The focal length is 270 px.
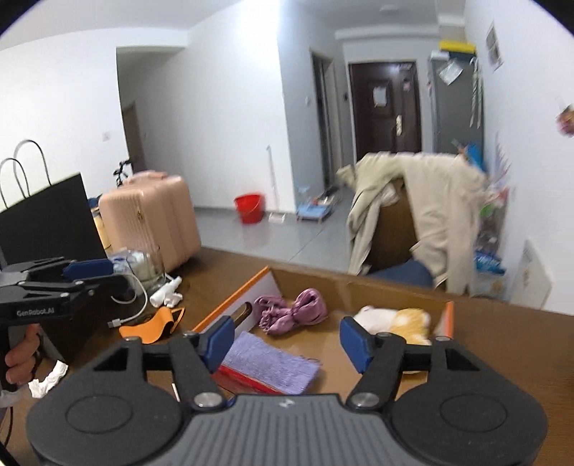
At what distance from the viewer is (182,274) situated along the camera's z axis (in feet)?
2.152

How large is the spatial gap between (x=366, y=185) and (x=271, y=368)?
0.813 metres

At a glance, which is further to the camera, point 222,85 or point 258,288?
point 222,85

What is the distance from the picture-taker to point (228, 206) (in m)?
3.394

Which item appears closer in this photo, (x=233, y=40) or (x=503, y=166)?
(x=503, y=166)

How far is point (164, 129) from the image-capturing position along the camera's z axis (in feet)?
10.832

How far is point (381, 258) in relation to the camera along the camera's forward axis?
101.9 centimetres

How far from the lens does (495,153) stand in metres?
1.527

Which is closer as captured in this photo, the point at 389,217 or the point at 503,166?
the point at 389,217

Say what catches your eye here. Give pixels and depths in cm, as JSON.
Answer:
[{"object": "white-and-yellow plush toy", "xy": [393, 317], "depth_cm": 36.6}, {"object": "cardboard box", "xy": [362, 283], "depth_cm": 41.9}, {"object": "orange mask", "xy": [153, 324], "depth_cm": 46.7}, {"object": "wooden table", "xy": [509, 344], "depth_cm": 31.6}, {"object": "folded lilac cloth", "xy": [271, 362], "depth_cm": 34.7}]

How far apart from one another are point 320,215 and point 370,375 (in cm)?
279.4

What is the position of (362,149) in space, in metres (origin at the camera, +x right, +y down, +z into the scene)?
(1.265, -1.891, 4.244)

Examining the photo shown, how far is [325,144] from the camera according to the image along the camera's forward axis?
11.400 feet

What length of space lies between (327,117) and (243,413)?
3997mm

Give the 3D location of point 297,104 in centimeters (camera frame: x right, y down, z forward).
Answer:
(9.7, -170.1, 259.7)

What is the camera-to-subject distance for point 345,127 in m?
3.894

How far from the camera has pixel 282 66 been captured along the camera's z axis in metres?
2.200

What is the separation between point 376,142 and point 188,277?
433.5 cm
